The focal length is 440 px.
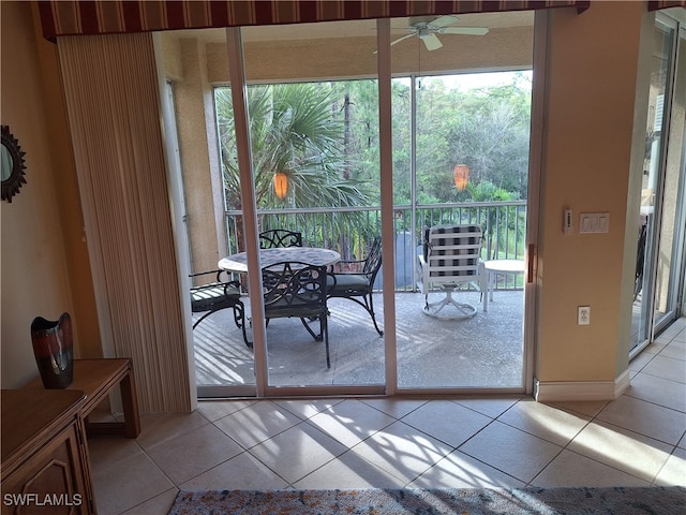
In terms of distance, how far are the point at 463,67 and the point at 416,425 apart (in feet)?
7.35

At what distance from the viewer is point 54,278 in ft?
7.91

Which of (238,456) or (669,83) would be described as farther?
(669,83)

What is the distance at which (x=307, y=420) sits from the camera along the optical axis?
2.52 meters

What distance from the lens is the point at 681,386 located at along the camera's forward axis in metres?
2.70

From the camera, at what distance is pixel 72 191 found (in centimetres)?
246

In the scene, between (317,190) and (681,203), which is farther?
(681,203)

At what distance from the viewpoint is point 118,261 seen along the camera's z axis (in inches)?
98.3

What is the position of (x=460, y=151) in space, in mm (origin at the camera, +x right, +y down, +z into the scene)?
(745, -670, 2809)

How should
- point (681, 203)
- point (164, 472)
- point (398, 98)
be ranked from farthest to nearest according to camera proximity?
1. point (681, 203)
2. point (398, 98)
3. point (164, 472)

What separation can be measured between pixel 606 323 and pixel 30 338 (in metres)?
3.06

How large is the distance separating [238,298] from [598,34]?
2.66m

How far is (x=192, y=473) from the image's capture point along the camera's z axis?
6.93 feet

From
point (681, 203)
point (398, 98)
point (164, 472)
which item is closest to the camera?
point (164, 472)

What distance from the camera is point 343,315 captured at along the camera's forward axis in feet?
10.8

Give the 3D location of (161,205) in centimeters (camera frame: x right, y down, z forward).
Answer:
(-100, -29, 243)

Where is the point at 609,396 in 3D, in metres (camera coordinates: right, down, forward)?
(1.56, 0.81, 2.59)

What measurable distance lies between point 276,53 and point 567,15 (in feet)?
5.20

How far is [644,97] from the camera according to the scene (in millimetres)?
2369

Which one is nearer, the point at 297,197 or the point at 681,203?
the point at 297,197

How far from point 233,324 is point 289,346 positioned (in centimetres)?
63

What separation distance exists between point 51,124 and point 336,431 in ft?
7.39

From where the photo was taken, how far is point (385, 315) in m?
2.68
